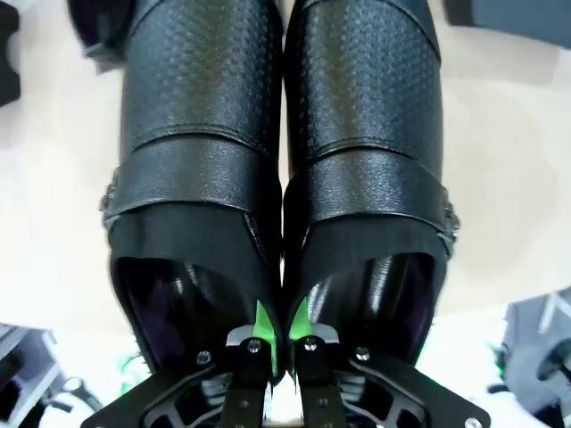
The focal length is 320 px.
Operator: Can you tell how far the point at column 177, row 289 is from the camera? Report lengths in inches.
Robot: Approximately 5.3 inches.
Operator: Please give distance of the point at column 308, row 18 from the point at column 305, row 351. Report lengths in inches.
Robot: Around 5.3 inches.
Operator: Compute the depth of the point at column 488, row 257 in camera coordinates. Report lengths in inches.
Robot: The depth is 15.8 inches.
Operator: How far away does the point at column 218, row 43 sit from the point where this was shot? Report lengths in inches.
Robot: Depth: 4.4 inches.
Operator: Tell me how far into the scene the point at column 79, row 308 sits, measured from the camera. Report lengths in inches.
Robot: Roughly 17.2 inches from the viewpoint.
